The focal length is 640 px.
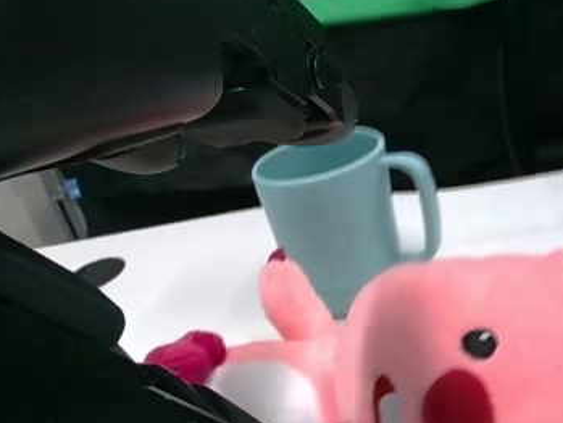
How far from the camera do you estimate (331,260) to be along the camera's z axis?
404mm

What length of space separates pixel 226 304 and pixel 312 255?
0.080m

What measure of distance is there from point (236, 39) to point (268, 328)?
314 mm

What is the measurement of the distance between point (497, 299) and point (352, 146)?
242 mm

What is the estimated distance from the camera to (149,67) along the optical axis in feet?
0.261

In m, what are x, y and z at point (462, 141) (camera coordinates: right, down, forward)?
(0.200, -0.077, 0.739)

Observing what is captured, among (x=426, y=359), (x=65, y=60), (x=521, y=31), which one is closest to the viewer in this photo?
(x=65, y=60)

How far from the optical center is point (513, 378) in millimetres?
195

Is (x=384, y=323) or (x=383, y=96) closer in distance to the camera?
(x=384, y=323)

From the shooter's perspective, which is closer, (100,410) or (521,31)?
(100,410)

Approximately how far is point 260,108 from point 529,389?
12.4 cm

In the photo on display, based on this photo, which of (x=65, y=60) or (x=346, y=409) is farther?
(x=346, y=409)

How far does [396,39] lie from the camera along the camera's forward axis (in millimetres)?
713

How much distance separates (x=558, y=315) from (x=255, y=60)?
13.9 cm

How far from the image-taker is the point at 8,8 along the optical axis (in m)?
0.065

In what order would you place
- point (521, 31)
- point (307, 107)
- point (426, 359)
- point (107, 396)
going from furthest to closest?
point (521, 31)
point (426, 359)
point (307, 107)
point (107, 396)

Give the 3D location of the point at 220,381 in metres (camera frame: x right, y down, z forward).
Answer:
(-0.023, 0.065, 0.238)

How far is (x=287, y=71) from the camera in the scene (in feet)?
0.419

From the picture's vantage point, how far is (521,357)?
0.649 ft

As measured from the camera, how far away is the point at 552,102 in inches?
29.01

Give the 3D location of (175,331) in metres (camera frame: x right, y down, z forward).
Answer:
(-0.073, 0.082, 0.429)

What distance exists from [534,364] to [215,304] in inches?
11.26

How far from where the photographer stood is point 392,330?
214 millimetres
